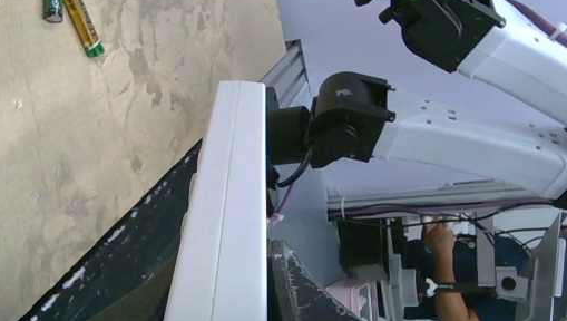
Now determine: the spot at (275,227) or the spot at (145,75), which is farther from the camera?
the spot at (275,227)
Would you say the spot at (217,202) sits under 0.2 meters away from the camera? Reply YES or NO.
YES
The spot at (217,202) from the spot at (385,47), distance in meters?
about 0.699 meters
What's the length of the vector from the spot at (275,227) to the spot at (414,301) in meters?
about 1.028 meters
